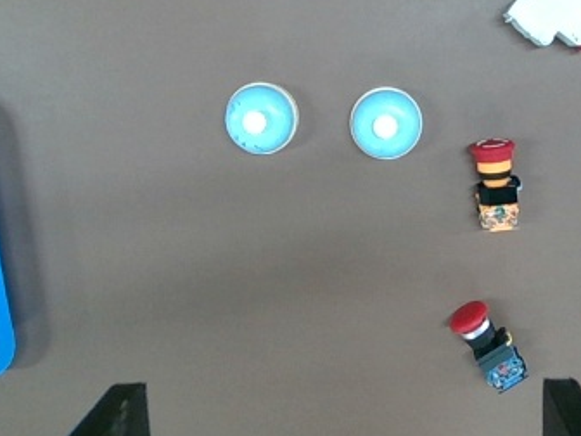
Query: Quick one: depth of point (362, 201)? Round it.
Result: Looks like 0.61 m.
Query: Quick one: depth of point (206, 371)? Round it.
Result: Looks like 0.67 m.
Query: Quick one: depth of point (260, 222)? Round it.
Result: Looks like 0.63 m.
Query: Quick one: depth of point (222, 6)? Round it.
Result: Looks like 0.59 m.
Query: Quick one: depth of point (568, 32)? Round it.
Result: Looks like 0.51 m.
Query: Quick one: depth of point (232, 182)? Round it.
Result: Looks like 0.63 m.
